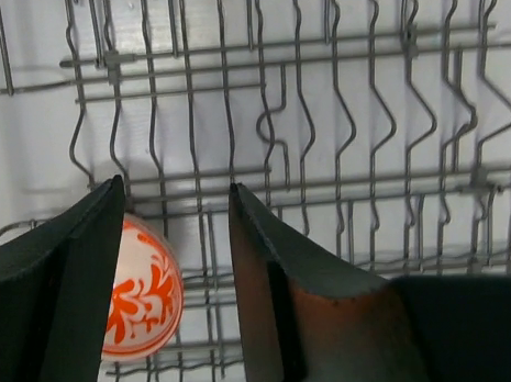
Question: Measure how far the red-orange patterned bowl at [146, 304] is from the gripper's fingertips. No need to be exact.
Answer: Approximately 9 inches.

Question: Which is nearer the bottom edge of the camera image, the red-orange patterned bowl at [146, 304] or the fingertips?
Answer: The red-orange patterned bowl at [146, 304].

